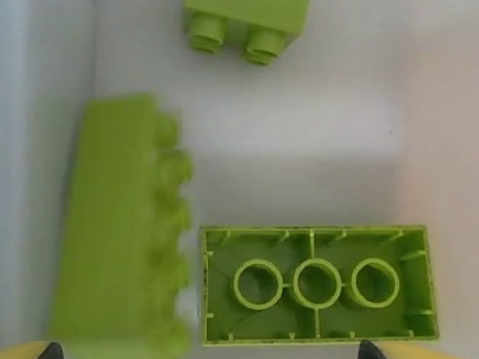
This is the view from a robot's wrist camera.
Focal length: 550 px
**A puck slides from the others seen at column 316, row 282 horizontally toward the left border of the image. Will it go over the image's central vertical line?
(A) yes
(B) no**
A

**Tapping the others seen at column 316, row 282 on its right edge sends it which way, toward the centre or away from the centre of the image?
(A) away from the centre
(B) toward the centre**
B

